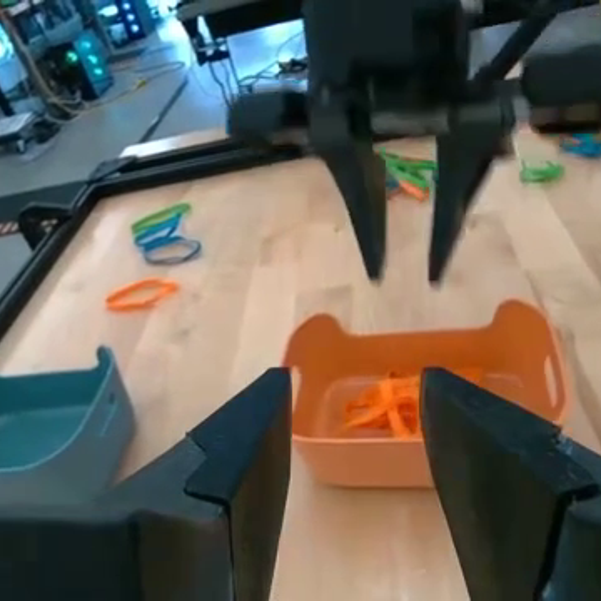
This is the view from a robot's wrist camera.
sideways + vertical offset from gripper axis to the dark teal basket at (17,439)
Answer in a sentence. To center the dark teal basket at (17,439) on the tool axis, the gripper moves 23.2 cm to the left and 17.8 cm down.
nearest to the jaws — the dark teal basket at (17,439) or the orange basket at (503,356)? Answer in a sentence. Of the dark teal basket at (17,439) and the orange basket at (503,356), the one the claw is nearest to is the orange basket.
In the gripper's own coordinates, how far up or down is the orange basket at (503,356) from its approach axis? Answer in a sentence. The gripper's vertical error to the orange basket at (503,356), expressed in its own frame, is 9.0 cm down.
